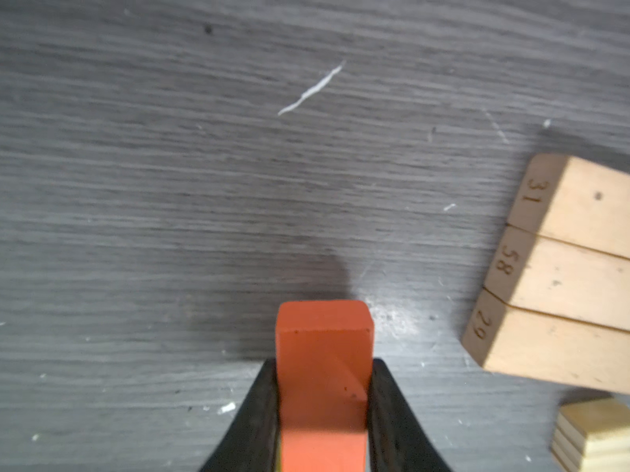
- Quick one: depth of point (328,279) (mm)? Just the number.
= 98
- What's the distance from my viewpoint to the orange block @ (323,339) (mm)? Just the number.
= 76
- How distant is point (264,273) from the orange block @ (323,339) (mm)? Just the number.
= 32
- So how far away from us is point (598,123) in this picture (mm)? Just the number.
= 91
- What's the camera depth reading for point (511,200) (mm)? Just the number.
= 96
- If I'm looking through this camera, how far away is point (510,216) (mm)? Just the number.
= 96
- What distance separates point (264,273) from the camera (mm)? Just the number.
= 95
- the depth at point (269,328) (mm)? Just the number.
= 101
